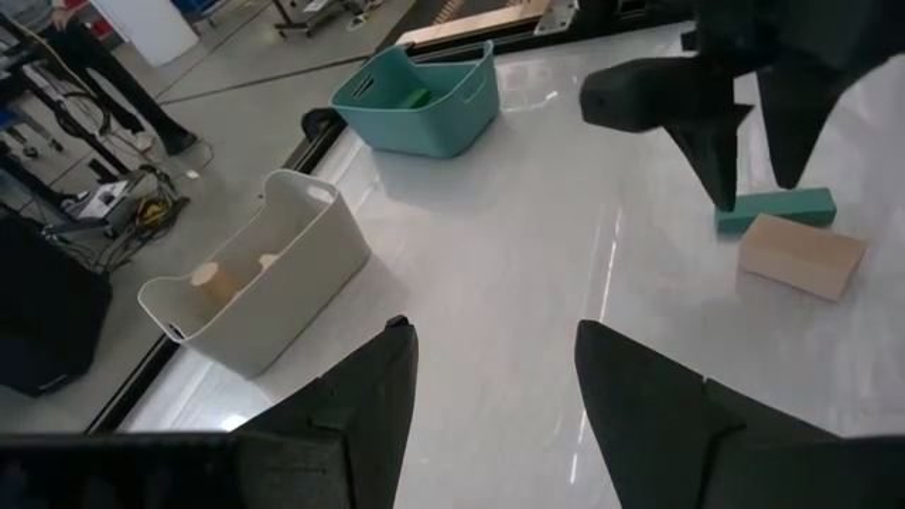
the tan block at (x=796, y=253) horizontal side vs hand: Right
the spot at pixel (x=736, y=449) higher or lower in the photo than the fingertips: Lower
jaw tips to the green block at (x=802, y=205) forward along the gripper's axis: 219 mm
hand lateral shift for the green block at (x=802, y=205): Right 234 mm
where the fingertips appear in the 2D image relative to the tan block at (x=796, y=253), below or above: Below
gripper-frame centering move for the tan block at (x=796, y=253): Right 202 mm / down 39 mm
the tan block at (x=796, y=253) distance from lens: 284 mm
